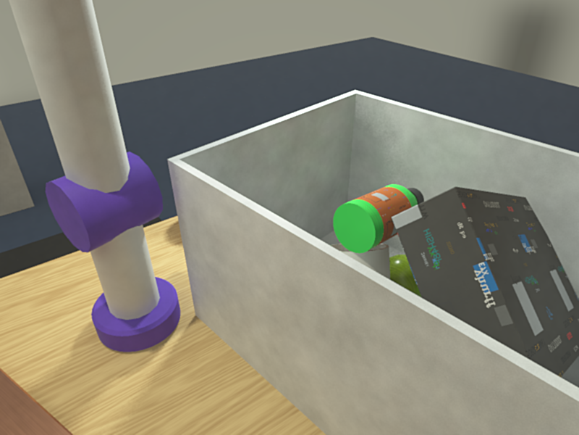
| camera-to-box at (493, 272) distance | 32.6 centimeters |
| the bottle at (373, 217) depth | 44.4 centimeters |
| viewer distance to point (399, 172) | 60.2 centimeters |
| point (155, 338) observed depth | 51.0 centimeters |
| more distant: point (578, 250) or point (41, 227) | Point (41, 227) |
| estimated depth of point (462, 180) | 53.8 centimeters |
